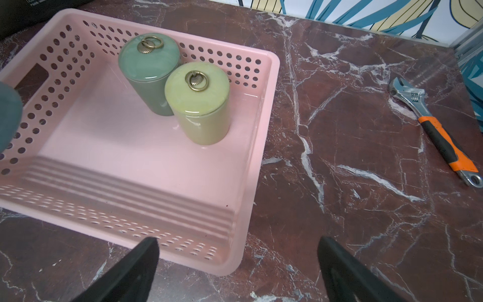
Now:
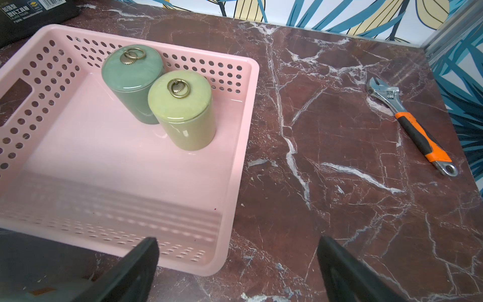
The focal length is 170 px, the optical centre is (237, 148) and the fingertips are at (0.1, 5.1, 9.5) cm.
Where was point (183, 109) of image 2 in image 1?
[200, 103]
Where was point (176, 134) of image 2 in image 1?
[191, 128]
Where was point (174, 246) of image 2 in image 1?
[186, 241]
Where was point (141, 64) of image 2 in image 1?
[158, 54]
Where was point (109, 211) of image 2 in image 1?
[121, 201]
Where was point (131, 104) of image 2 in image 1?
[146, 94]
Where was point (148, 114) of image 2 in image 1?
[162, 105]
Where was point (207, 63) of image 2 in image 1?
[224, 55]
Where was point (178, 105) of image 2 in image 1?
[195, 98]
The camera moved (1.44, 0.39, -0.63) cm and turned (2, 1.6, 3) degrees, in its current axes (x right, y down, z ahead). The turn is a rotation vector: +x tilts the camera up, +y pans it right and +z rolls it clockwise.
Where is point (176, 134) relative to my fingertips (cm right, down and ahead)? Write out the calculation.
Same point in image 1: (191, 128)
Lens distortion: small
Corrected for the turn = (191, 128) rotated by (-2, -1.6, -3) degrees = (185, 136)
Shift in x = 185 - 176 = 9 px, too small to triangulate
Estimated depth ≈ 23.2 cm
Right of the camera = (x - centre x) × depth / focal length = (176 - 237) × 23.2 / 170 = -8.3 cm
Down from the camera = (y - centre y) × depth / focal length = (134 - 148) × 23.2 / 170 = -1.9 cm
From the fingertips = (right, down, depth) - fingertips = (-8.3, -1.9, 23.2) - (0.1, 5.1, 9.5) = (-8.4, -7.0, 13.7) cm
Between the fingers? no
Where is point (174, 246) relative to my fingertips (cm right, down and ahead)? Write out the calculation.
Same point in image 1: (186, 241)
Lens distortion: small
Corrected for the turn = (186, 241) rotated by (-2, -1.6, -3) degrees = (185, 252)
Shift in x = 185 - 174 = 11 px
Pixels from centre = 185 - 237 = -52 px
Depth = (focal length × move right - pixels from centre × move ahead) / shift = (170 × 1.44 - (-52) × (-0.63)) / 11 = (244.8 - 32.76) / 11 = 212.04 / 11 = 19.3 cm
Right of the camera ≈ -7.2 cm
Down from the camera ≈ 10.4 cm
From the fingertips = (right, down, depth) - fingertips = (-7.2, 10.4, 19.3) - (0.1, 5.1, 9.5) = (-7.3, 5.3, 9.8) cm
Between the fingers? no
